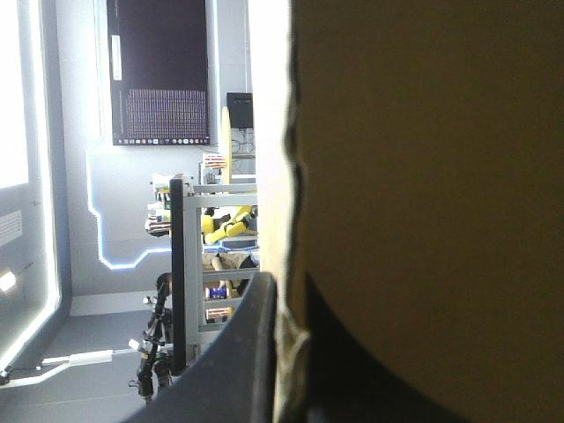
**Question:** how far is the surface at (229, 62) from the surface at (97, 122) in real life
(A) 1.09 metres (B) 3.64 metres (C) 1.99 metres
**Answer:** C

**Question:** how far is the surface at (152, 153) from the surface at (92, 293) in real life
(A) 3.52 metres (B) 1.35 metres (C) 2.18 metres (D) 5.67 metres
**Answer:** C

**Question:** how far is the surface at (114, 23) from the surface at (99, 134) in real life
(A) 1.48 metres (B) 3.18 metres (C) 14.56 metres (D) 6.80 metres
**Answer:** A

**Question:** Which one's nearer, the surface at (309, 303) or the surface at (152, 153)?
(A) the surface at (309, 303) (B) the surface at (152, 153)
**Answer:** A

